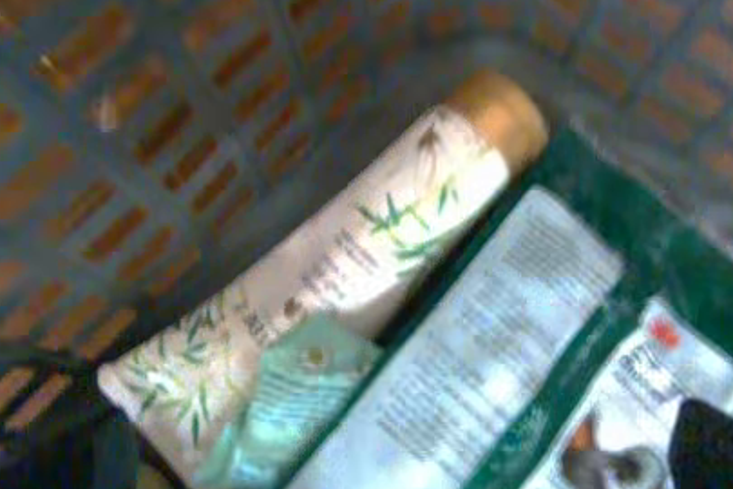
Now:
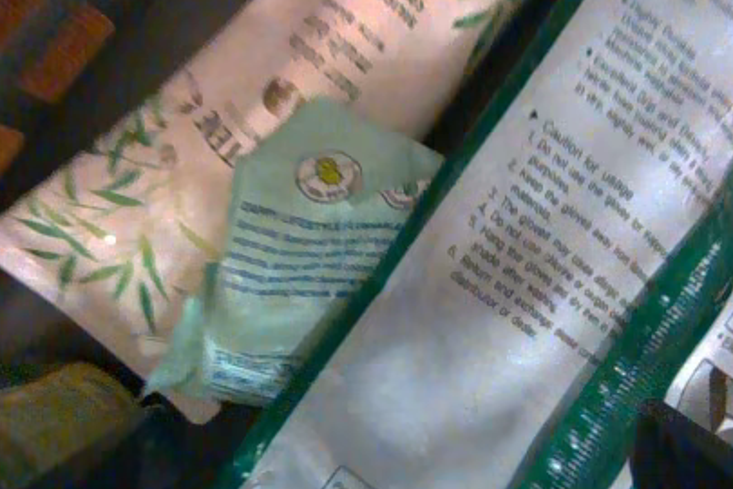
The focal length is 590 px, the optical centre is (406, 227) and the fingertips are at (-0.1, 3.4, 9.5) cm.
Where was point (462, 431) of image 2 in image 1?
out of view
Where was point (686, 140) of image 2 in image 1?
[518, 352]
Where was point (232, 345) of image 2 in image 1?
[250, 453]
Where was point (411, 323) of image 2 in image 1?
[354, 449]
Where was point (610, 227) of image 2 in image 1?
[472, 400]
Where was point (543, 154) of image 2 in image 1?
[434, 356]
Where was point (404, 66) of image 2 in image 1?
[365, 297]
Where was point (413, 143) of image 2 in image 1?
[366, 342]
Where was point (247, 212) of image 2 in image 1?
[268, 376]
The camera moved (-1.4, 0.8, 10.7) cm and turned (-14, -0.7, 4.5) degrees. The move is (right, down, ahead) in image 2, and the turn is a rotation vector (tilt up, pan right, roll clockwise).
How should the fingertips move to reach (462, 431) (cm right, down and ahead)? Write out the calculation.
Match in image 1: out of view, so can't triangulate
Estimated depth ≈ 12.5 cm
Right of the camera = (x - centre x) × depth / focal length = (462 - 406) × 12.5 / 590 = 1.2 cm
Down from the camera = (y - centre y) × depth / focal length = (431 - 227) × 12.5 / 590 = 4.3 cm
Offset = (right, down, depth) - fingertips = (1.2, 4.3, 12.5) - (-0.1, 3.4, 9.5) = (1.3, 0.9, 3.0) cm
If I closed now, would that point be between the fingertips? no
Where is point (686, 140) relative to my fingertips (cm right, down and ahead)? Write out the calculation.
Match in image 1: (518, 352)
Lens distortion: small
With the camera's turn undone = (518, 352) rotated by (14, 0.7, -4.5) degrees = (527, 197)
Parallax in x = 527 - 686 = -159 px
Pixels from centre = 527 - 406 = 121 px
Depth = (focal length × move right - pixels from centre × move ahead) / parallax = (590 × (-1.4) - 121 × 10.7) / (-159) = (-826 - 1294.7) / (-159) = -2120.7 / (-159) = 13.3 cm
Right of the camera = (x - centre x) × depth / focal length = (686 - 406) × 13.3 / 590 = 6.3 cm
Down from the camera = (y - centre y) × depth / focal length = (140 - 227) × 13.3 / 590 = -2.0 cm
Offset = (right, down, depth) - fingertips = (6.3, -2.0, 13.3) - (-0.1, 3.4, 9.5) = (6.4, -5.4, 3.8) cm
If I closed now, would that point be between the fingertips? no
